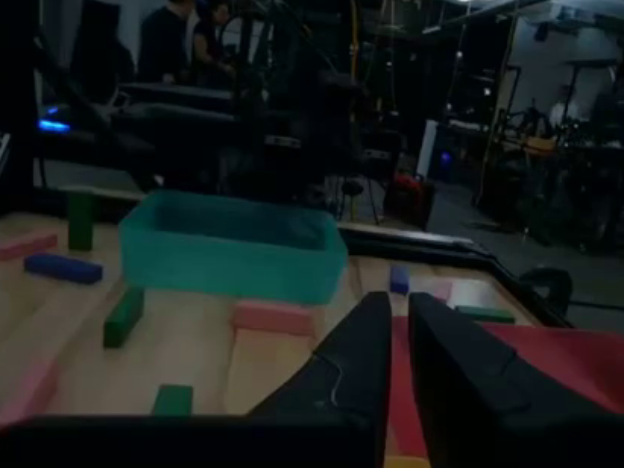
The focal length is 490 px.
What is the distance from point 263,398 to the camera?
402 millimetres

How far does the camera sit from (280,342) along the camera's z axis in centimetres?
49.0

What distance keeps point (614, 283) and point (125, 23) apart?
493.3 cm

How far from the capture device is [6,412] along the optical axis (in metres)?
0.338

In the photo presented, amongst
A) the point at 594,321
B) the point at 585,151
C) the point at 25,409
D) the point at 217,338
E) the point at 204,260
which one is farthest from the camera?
the point at 585,151

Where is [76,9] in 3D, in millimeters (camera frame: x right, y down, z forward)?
(-2277, -2180, 4946)

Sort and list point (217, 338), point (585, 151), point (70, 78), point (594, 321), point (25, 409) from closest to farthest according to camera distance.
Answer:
point (25, 409), point (217, 338), point (70, 78), point (594, 321), point (585, 151)

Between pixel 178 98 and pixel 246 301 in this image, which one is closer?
pixel 246 301

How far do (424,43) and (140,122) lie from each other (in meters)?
4.479

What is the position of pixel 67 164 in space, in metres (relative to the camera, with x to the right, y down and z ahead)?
(-0.486, -0.139, 1.026)

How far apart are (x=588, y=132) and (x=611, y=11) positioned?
1.291 m

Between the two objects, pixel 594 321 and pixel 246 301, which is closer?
pixel 246 301

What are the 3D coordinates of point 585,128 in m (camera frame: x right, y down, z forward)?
(2.574, -0.994, 4.423)

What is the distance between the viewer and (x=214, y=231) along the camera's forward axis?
0.725 m

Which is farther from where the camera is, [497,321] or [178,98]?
[178,98]

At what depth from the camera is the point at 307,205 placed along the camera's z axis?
2.492 ft

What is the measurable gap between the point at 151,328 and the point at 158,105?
2.225ft

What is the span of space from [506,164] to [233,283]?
4.668m

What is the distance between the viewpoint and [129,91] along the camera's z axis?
1.092 m

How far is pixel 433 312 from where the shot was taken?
0.092 metres

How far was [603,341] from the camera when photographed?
18.06 inches

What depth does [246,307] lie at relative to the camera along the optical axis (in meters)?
0.507
